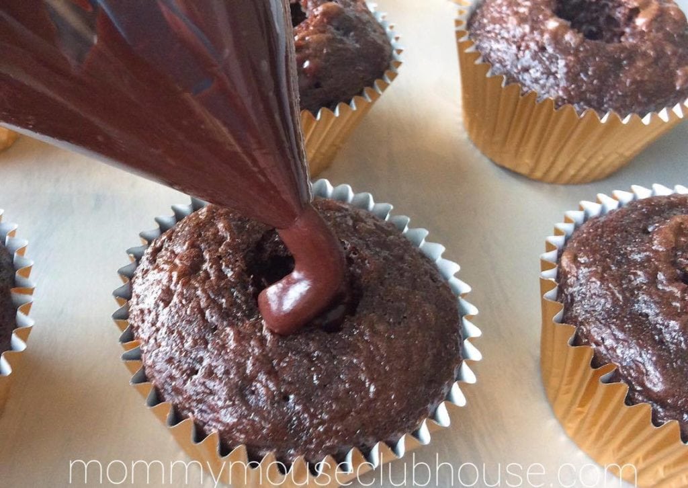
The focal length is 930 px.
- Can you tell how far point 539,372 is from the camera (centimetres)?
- I'd say 21.7 cm.
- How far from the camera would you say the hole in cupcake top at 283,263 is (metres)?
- Its depth is about 0.188 m.
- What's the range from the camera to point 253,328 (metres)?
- About 0.174 m.
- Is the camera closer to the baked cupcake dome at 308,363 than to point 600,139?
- yes
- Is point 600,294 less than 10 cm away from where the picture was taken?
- no
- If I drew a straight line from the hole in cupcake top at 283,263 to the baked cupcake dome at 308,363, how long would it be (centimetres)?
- approx 2.4 cm
